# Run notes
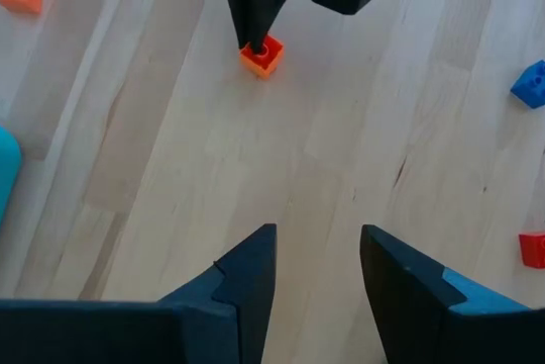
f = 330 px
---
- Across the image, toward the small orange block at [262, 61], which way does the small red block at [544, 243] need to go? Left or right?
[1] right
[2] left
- 2
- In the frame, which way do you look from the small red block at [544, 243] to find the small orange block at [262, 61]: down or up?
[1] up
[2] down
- 1
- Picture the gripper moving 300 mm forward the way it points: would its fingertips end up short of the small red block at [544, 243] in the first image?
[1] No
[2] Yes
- 1
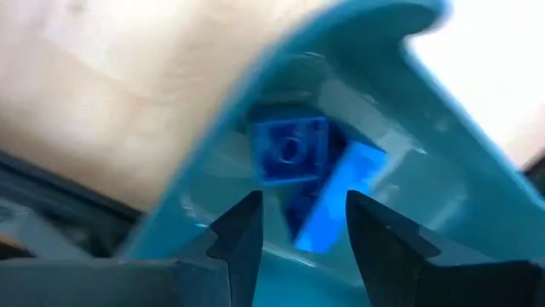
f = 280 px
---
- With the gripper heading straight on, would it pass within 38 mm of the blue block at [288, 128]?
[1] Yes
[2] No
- 1
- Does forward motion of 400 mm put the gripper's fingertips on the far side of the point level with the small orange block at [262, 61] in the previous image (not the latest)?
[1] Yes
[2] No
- 1
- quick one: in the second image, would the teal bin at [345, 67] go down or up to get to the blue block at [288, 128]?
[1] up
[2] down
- 2
